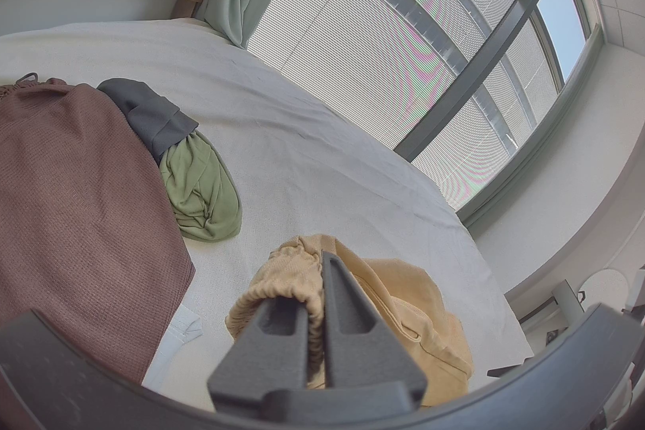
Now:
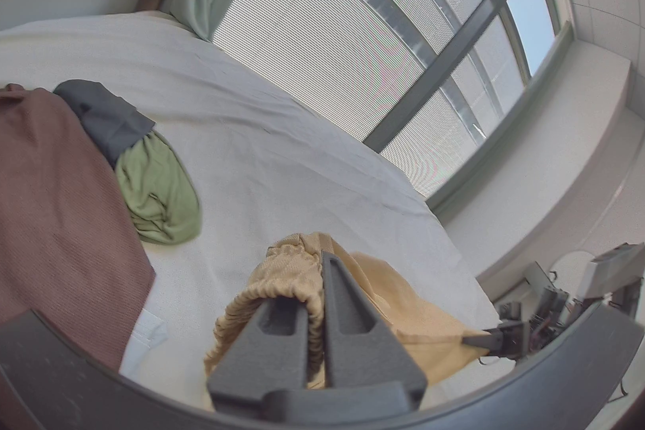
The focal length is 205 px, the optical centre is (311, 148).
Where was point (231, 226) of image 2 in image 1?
[269, 226]
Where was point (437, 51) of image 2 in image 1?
[467, 57]
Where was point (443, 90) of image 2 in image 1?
[474, 98]
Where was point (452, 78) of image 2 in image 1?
[483, 85]
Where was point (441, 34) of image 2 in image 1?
[472, 39]
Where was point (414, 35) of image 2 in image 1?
[444, 41]
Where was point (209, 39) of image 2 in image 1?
[244, 46]
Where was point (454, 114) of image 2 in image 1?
[486, 123]
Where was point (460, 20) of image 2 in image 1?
[490, 25]
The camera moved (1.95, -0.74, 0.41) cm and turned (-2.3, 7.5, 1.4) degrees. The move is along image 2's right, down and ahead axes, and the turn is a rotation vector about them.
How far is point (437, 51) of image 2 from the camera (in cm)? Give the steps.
In image 1: (467, 57)
Lens distortion: too large to triangulate
Estimated depth ~ 127.6 cm
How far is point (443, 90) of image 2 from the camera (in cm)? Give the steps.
In image 1: (474, 98)
Lens distortion: too large to triangulate
Estimated depth ~ 132.9 cm
